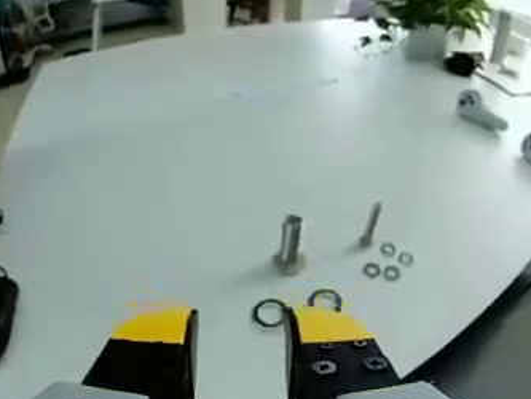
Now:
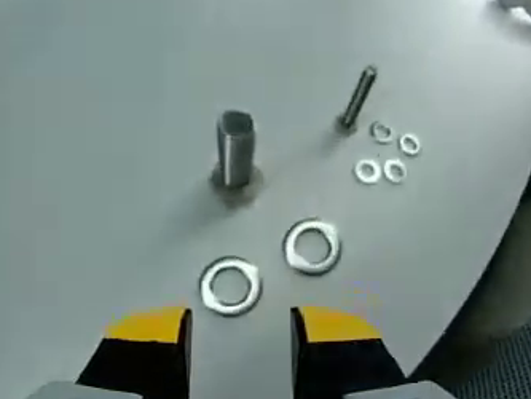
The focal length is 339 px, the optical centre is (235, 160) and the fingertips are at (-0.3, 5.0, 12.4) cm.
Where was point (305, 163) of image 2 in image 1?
[334, 258]
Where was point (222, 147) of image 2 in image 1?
[284, 234]
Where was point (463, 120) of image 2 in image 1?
[456, 246]
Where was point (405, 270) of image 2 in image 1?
[385, 331]
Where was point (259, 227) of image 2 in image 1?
[295, 290]
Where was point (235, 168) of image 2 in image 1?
[289, 246]
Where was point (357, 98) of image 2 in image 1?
[370, 223]
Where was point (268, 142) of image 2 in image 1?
[311, 240]
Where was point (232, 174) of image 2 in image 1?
[287, 251]
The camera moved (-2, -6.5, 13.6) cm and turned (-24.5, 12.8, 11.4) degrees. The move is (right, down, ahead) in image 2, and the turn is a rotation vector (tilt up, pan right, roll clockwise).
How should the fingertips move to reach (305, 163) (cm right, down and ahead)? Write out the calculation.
In image 1: (334, 258)
Lens distortion: too large to triangulate
Depth ~ 23.1 cm
Right of the camera = (x - centre x) * depth / focal length = (305 - 235) * 23.1 / 339 = 4.8 cm
Down from the camera = (y - centre y) * depth / focal length = (163 - 160) * 23.1 / 339 = 0.2 cm
From the fingertips = (right, down, depth) - fingertips = (4.8, 0.2, 23.1) - (-0.3, 5.0, 12.4) = (5.1, -4.8, 10.7) cm
Would closing now pinch that exact spot? no
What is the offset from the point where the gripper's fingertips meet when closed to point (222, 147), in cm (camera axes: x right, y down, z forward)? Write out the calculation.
In image 1: (284, 234)
Lens distortion: small
Without the rotation = (284, 234) rotated by (24.5, -12.8, -11.4) degrees = (206, 84)
Shift in y = 84 - 147 = -63 px
Pixels from centre = 84 - 160 = -76 px
Depth = (focal length * move down - pixels from centre * move ahead) / shift = (339 * (-6.5) - (-76) * 13.6) / (-63) = (-2203.5 - (-1033.6)) / (-63) = -1169.9 / (-63) = 18.6 cm
Right of the camera = (x - centre x) * depth / focal length = (222 - 235) * 18.6 / 339 = -0.7 cm
Down from the camera = (y - centre y) * depth / focal length = (147 - 160) * 18.6 / 339 = -0.7 cm
From the fingertips = (right, down, depth) - fingertips = (-0.7, -0.7, 18.6) - (-0.3, 5.0, 12.4) = (-0.4, -5.7, 6.2) cm
Would closing now pinch that exact spot? no
